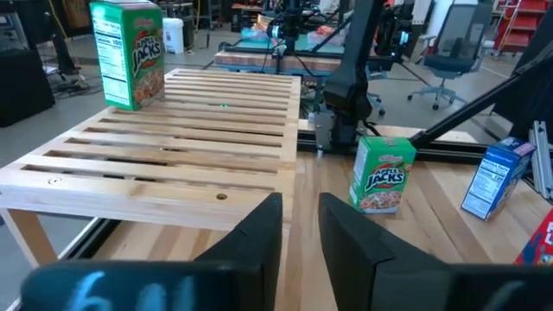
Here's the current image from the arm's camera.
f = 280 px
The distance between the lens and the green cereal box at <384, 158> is 16.2 inches.
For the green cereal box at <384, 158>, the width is 3.2 inches.
